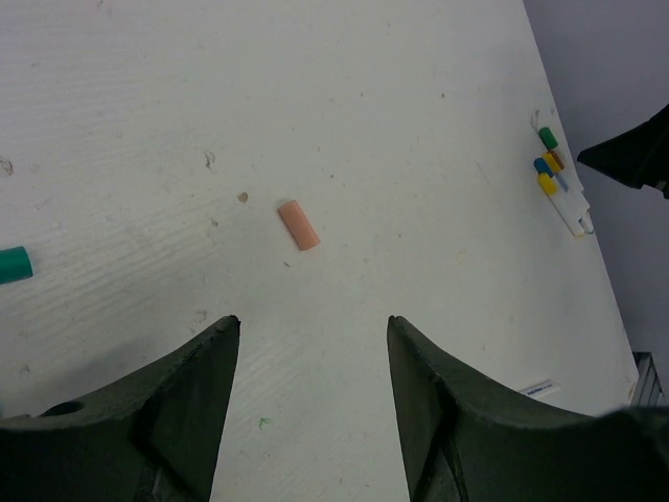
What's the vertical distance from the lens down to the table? 20.7 centimetres
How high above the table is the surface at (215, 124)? 0.0 centimetres
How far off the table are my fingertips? 8.7 centimetres
